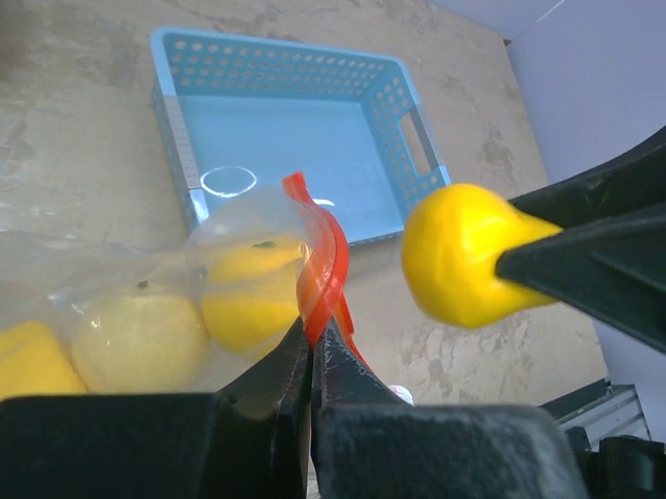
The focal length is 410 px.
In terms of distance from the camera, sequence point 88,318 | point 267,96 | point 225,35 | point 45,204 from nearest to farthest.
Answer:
1. point 88,318
2. point 45,204
3. point 225,35
4. point 267,96

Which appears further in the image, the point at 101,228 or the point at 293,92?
the point at 293,92

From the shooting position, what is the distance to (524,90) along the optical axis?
0.852 meters

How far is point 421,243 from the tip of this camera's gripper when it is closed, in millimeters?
68

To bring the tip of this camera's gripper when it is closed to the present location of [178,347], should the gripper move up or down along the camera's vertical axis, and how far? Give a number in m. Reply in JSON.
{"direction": "down", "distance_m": 0.042}

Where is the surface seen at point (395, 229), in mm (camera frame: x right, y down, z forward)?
(58, -24, 411)

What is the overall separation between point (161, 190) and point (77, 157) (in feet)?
0.234

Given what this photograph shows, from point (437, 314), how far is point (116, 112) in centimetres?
34.9

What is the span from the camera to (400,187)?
0.519 meters

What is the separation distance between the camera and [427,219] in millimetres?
190

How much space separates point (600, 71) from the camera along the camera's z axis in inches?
28.87

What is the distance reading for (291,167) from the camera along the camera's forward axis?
45.5 centimetres

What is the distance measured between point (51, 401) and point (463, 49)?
851 millimetres

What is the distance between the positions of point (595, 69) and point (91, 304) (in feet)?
2.887

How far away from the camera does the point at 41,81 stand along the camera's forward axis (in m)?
0.344

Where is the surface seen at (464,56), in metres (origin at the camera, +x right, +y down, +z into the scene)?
(0.232, -0.362, 0.739)

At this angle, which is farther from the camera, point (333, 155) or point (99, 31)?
point (333, 155)

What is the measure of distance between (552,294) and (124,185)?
34.5 centimetres

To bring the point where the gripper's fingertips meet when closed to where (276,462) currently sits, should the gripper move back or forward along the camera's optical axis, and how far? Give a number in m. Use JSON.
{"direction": "back", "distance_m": 0.098}

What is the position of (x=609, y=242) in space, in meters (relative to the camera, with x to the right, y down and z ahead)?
(0.109, -0.004, 0.162)

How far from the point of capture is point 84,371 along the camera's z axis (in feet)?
0.884

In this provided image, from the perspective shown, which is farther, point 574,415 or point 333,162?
point 574,415

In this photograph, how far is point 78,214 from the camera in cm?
33.1

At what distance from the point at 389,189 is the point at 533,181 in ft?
1.199

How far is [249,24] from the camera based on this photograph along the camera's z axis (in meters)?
0.487

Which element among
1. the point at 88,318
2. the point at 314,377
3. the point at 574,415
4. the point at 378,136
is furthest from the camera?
the point at 574,415

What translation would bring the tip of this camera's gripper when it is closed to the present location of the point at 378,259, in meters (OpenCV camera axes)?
(0.056, -0.017, 0.340)
